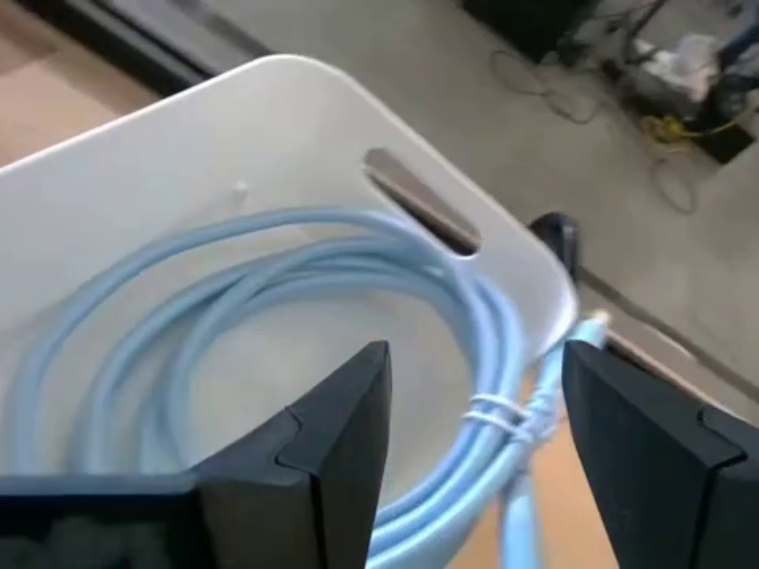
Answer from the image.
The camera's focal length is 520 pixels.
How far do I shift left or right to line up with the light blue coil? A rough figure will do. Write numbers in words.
Left by three centimetres
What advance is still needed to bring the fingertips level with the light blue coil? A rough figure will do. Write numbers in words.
Ten centimetres
